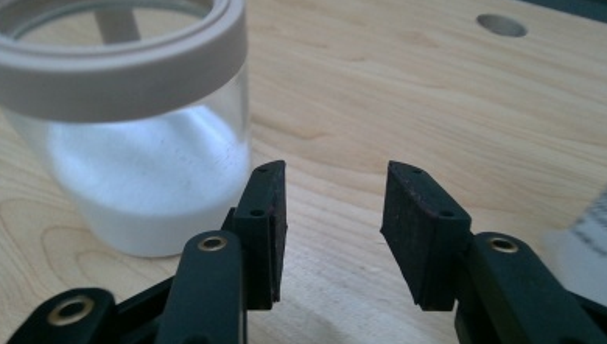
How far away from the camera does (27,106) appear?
83 mm

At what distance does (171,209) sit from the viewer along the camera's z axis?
126 millimetres

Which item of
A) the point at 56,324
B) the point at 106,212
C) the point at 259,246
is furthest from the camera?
the point at 106,212

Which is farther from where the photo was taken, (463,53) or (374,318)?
(463,53)

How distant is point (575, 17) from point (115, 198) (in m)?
0.466

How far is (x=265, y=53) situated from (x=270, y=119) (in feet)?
0.254

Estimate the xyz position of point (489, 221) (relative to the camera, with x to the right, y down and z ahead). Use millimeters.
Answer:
(95, 26, 171)

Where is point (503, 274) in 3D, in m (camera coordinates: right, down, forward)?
(0.036, 0.019, 0.060)

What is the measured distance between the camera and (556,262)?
0.158m

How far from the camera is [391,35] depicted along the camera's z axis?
0.982 feet

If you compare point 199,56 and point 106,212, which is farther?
point 106,212

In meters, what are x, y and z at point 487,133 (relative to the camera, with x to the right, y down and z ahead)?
(0.120, -0.025, 0.219)

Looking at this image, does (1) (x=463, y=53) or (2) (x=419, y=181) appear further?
(1) (x=463, y=53)

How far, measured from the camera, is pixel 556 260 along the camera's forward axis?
0.520 ft

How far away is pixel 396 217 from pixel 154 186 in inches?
3.21

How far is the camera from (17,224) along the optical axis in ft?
0.491

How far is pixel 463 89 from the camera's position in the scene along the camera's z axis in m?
0.251

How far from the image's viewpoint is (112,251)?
0.474 feet

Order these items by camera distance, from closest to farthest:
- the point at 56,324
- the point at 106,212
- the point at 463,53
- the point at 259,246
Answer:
the point at 56,324, the point at 259,246, the point at 106,212, the point at 463,53

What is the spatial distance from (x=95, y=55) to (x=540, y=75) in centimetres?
31.6

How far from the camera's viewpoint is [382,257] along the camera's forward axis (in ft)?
0.501

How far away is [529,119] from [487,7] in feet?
0.634

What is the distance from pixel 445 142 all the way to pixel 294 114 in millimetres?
96
